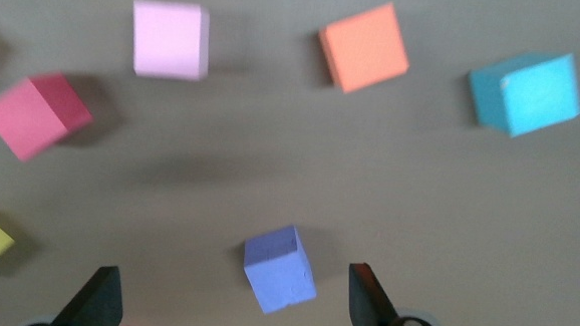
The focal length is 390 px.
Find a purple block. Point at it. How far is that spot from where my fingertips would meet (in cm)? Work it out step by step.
Where the fingertips would meet: pixel (235, 269), depth ≈ 16.4 cm
Purple block: pixel (170, 40), depth ≈ 34.3 cm
Ahead = object depth - fingertip depth = 34.3 - 16.4 = 17.9 cm
Right of the fingertips ≈ -7.0 cm
Down from the fingertips ≈ -13.7 cm
Straight-line distance = √(ahead² + right² + down²) = √(17.9² + (-7.0)² + (-13.7)²) = 23.6 cm
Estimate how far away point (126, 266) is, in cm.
46.2
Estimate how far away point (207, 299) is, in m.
0.471
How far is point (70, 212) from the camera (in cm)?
44.8
